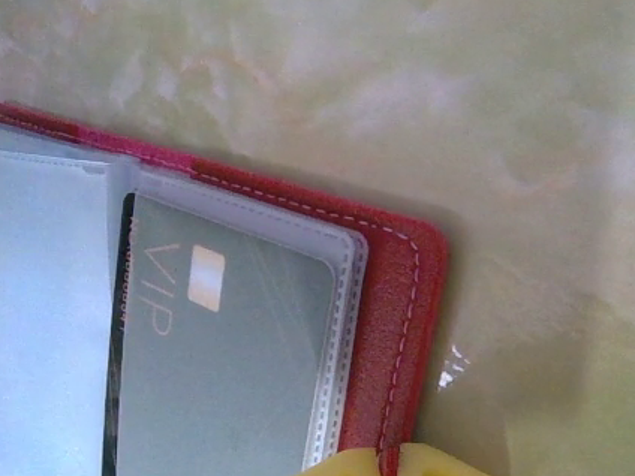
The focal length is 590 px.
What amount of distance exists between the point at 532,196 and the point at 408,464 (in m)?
0.043

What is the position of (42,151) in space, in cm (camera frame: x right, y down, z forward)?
(-5.8, -1.8, 13.0)

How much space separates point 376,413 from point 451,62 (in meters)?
0.057

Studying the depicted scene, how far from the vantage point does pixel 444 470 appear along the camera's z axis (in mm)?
79

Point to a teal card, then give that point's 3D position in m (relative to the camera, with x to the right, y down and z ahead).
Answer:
[217, 355], at (-0.018, 0.022, 0.109)

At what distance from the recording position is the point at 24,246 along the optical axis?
0.137m

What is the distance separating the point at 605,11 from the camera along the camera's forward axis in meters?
0.074

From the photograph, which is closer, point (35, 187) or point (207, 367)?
point (207, 367)

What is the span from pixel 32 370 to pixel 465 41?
4.80 inches

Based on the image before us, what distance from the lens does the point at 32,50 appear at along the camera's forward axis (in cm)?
16.3

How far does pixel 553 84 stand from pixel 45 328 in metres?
0.119

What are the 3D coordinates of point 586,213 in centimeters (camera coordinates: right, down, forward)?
(3.7, -0.3, 7.7)

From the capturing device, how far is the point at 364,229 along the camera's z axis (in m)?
0.093

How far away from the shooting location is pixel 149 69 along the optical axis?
0.438ft

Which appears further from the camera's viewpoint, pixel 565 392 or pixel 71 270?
pixel 71 270

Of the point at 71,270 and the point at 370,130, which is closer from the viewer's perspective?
the point at 370,130

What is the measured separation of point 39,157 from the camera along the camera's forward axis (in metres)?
0.130

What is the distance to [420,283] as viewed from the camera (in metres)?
0.090
